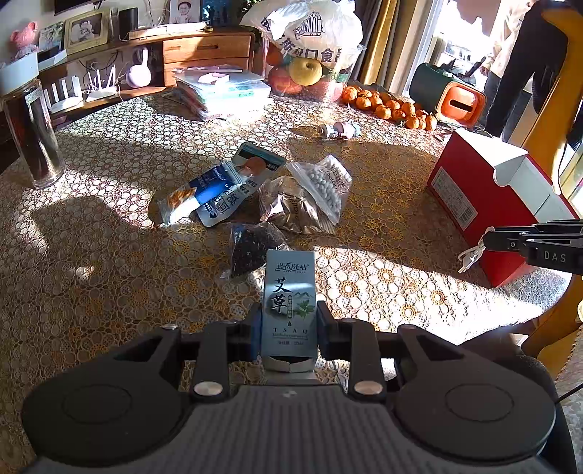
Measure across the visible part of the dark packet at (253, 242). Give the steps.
Physical size: about 5.0 cm
Edges: (231, 254), (279, 230)
Size in the image = sqrt((279 - 231)^2 + (254 - 230)^2) = 54 px
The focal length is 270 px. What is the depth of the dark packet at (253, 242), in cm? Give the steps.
Distance from the camera = focal length * physical size / size in the image = 270 * 5.0 / 54 = 25.0 cm
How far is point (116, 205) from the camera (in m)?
0.28
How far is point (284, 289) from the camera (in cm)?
14.7
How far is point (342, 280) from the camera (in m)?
0.27
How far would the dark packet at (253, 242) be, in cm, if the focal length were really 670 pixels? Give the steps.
Distance from the camera = focal length * physical size / size in the image = 670 * 5.0 / 54 = 62.0 cm
